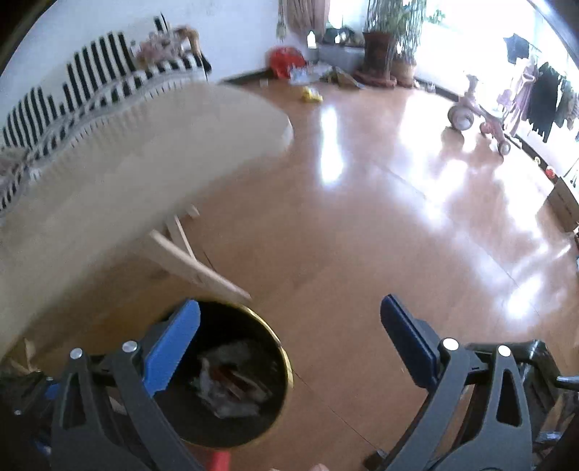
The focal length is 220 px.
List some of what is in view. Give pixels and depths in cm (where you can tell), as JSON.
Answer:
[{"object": "pale table", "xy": [145, 151], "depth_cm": 22.0}, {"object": "bin", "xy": [224, 380]}, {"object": "wooden floor", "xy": [362, 235], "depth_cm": 72.5}]

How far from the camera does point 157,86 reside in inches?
29.07

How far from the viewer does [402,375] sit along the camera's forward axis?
1.502ft

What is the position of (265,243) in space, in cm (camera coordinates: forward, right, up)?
(71.3, -8.1, -2.0)

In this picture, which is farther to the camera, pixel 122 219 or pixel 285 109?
pixel 285 109

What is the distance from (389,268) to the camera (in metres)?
0.650

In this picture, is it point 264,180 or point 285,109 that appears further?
point 285,109

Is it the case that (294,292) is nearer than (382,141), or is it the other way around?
(294,292)

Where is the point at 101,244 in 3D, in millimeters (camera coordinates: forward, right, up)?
(143, -166, -6)

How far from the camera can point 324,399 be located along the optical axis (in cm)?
44.1

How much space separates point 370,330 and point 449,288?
333mm

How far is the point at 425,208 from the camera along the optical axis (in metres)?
0.800

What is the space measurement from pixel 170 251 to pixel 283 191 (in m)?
0.620

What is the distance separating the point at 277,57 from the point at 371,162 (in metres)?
1.616

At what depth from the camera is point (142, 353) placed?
0.060 meters

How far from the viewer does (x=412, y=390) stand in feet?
1.398

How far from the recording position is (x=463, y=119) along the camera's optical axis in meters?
1.225

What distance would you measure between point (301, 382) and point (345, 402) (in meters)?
0.125
